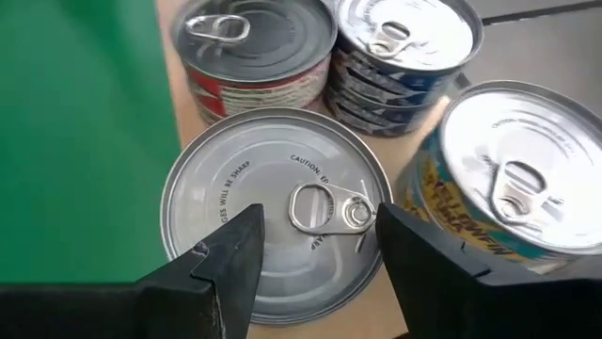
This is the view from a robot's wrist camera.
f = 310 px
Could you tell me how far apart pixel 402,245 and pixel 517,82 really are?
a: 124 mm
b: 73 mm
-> a: 124 mm
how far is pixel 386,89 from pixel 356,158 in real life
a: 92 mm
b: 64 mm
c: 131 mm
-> b: 64 mm
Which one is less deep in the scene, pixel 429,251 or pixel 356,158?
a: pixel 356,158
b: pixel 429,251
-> b: pixel 429,251
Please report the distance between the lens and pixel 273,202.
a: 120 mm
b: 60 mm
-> a: 120 mm
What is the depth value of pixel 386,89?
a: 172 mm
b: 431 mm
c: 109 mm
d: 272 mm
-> a: 172 mm
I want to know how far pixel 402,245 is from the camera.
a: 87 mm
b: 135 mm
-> a: 87 mm
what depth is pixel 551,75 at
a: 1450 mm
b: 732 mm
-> a: 1450 mm
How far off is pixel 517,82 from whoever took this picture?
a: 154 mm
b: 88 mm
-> a: 154 mm
